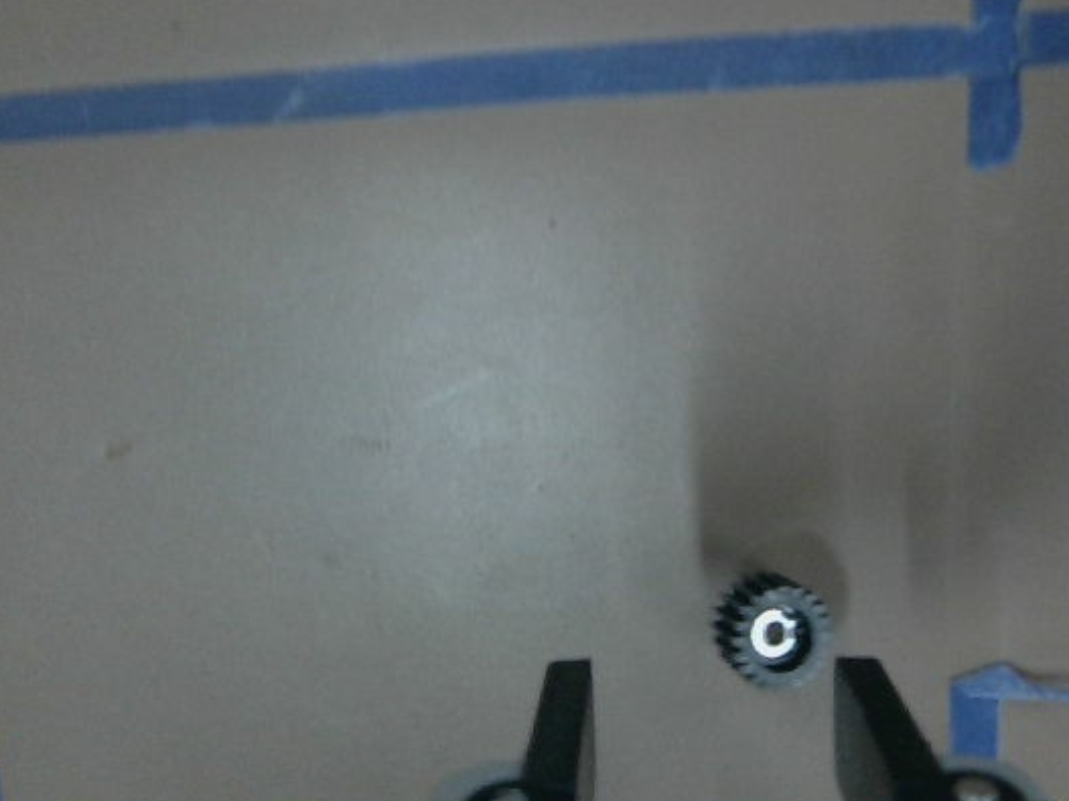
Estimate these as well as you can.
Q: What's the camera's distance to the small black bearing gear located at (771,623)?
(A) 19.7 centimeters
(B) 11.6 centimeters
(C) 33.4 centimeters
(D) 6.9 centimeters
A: (A) 19.7 centimeters
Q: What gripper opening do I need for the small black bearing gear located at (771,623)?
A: 2.4 centimeters.
